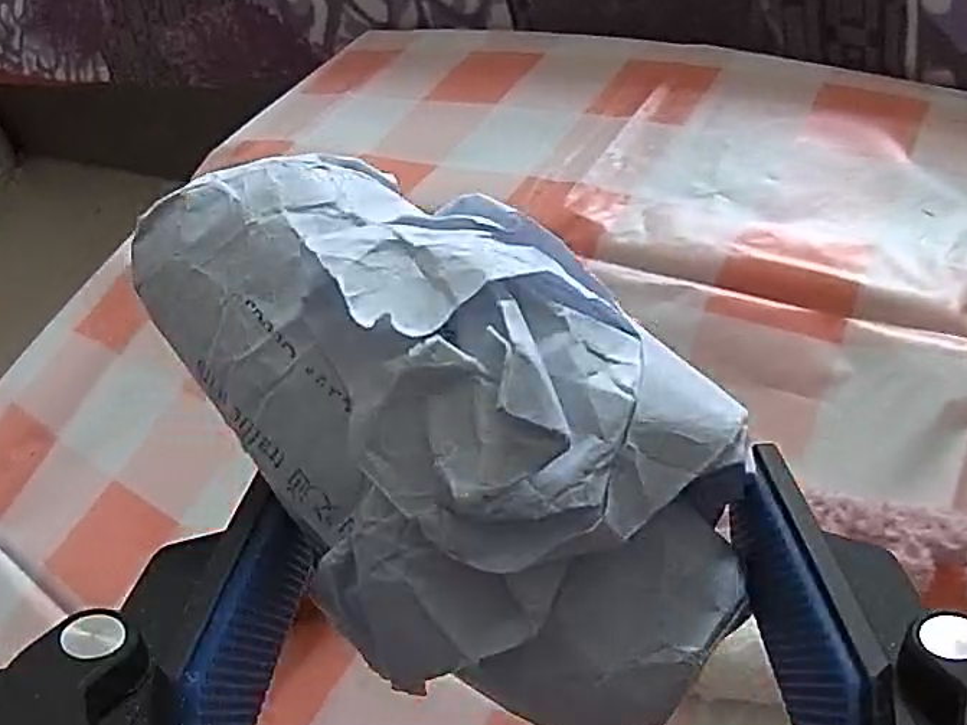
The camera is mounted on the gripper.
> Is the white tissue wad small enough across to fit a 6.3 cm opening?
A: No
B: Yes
B
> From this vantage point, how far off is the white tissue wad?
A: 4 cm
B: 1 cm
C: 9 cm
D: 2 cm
C
